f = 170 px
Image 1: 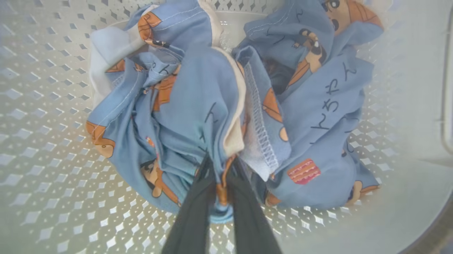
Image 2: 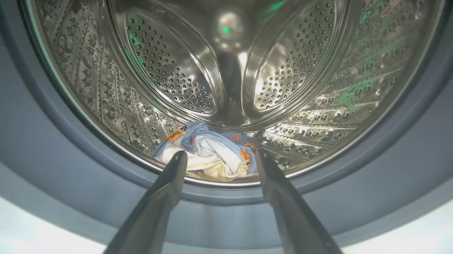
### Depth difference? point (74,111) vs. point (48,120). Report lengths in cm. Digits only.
2.3

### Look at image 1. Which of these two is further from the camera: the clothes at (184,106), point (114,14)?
point (114,14)

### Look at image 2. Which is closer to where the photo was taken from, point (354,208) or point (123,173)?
point (354,208)

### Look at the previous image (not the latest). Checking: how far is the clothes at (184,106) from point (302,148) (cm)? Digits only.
8.1

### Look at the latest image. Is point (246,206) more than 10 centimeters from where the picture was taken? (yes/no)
yes

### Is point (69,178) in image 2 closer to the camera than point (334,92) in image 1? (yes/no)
no

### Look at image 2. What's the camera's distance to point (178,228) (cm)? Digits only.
15.6

